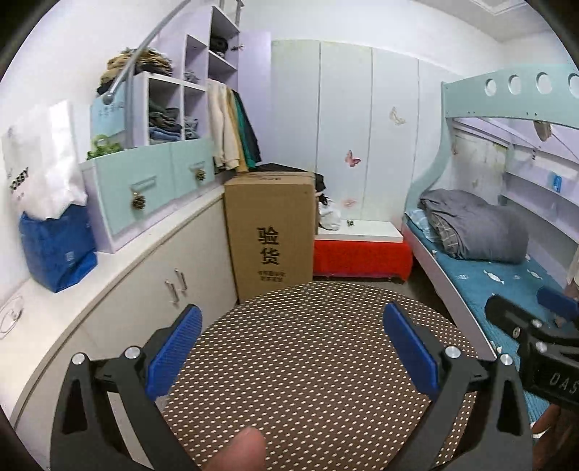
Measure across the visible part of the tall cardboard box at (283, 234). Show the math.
Real size ≈ 44.6 cm
Edges: (229, 238), (314, 232)
Apparent size = √((314 - 229)² + (238 - 232)²) = 85 px
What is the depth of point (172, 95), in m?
0.71
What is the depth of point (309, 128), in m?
1.48
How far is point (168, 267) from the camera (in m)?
0.66
